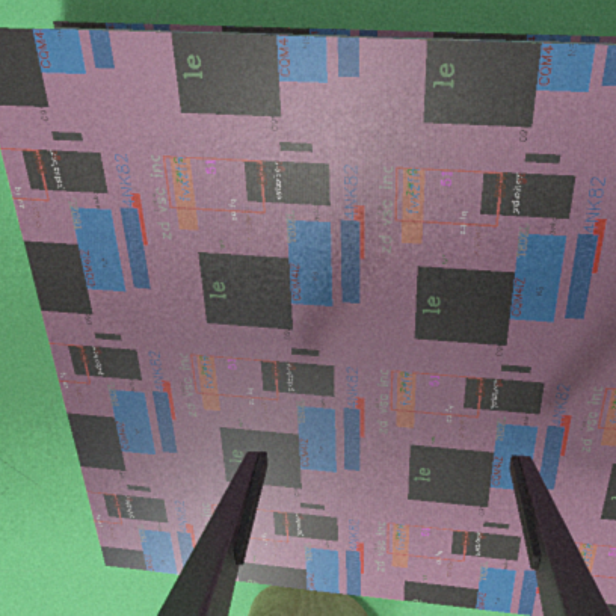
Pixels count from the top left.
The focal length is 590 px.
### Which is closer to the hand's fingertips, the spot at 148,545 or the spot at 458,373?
The spot at 458,373.

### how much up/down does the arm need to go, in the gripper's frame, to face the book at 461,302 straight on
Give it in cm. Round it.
Up by 4 cm.

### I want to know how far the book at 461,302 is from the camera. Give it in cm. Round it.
14 cm.

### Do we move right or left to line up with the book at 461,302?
Right.

